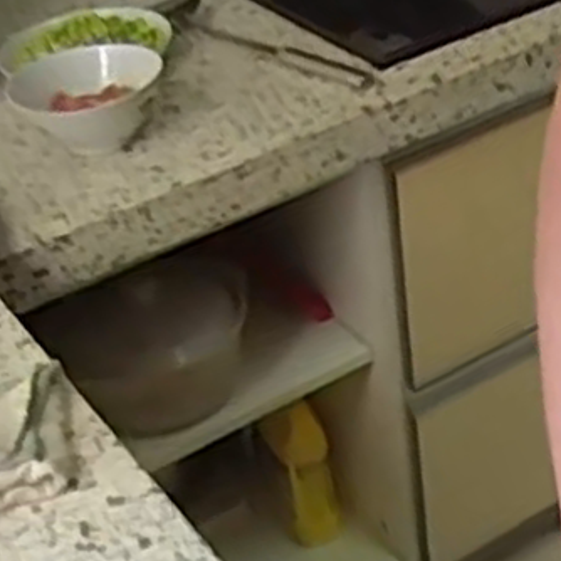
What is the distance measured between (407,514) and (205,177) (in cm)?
65.7

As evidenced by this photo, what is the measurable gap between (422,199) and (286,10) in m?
0.26

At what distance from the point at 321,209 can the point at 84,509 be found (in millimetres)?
592

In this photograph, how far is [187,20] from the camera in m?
1.20

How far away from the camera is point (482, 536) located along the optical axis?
145.7 cm

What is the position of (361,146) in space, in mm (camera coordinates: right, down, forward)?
(71, -116, 1023)

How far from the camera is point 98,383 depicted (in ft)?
3.63

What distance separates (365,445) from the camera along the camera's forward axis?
1418 mm

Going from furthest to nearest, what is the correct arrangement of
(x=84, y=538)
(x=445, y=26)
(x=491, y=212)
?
(x=445, y=26), (x=491, y=212), (x=84, y=538)

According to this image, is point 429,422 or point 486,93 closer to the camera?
point 486,93

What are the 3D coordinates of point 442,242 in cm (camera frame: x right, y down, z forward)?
(16.7, -3.9, 119.4)

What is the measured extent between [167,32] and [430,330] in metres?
0.40

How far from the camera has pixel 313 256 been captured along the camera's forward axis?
1.23 metres

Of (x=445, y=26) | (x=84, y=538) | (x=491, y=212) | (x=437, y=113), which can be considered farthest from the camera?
(x=445, y=26)

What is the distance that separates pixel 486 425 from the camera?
53.61 inches

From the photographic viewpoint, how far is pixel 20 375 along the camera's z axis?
0.78 meters

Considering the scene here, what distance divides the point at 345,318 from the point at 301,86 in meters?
0.33

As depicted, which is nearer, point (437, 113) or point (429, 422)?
point (437, 113)

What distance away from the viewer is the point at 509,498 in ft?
4.74

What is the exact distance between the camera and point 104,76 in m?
1.04

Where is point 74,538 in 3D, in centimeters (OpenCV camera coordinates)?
(-11.4, 14.3, 64.3)

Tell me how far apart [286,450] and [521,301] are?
1.058ft

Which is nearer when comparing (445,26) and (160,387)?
(160,387)
